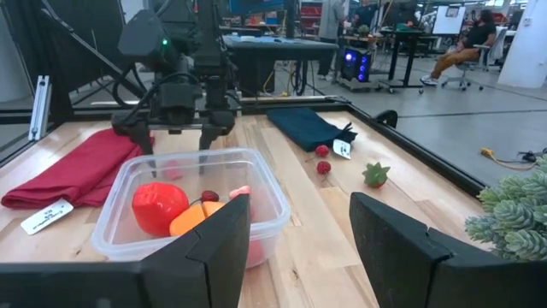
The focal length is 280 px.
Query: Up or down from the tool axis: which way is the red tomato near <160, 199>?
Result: Down.
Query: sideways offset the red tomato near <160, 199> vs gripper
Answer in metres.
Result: 0.133 metres left.
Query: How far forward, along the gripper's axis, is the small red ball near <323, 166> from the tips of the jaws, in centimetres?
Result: 33.0 centimetres.
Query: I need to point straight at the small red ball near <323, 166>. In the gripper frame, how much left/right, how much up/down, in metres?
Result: 0.070 metres right / 0.124 metres down.
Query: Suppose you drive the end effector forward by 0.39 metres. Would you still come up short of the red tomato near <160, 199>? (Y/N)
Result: N.
